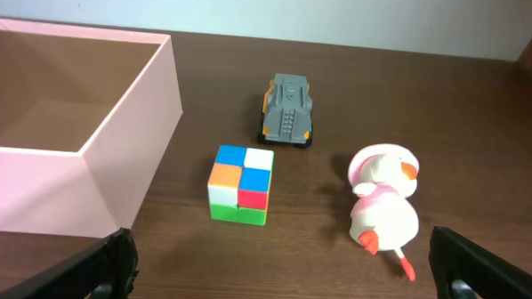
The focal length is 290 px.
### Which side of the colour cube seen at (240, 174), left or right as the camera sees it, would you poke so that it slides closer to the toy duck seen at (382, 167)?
left

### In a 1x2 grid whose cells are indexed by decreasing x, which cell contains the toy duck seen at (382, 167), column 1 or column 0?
column 0

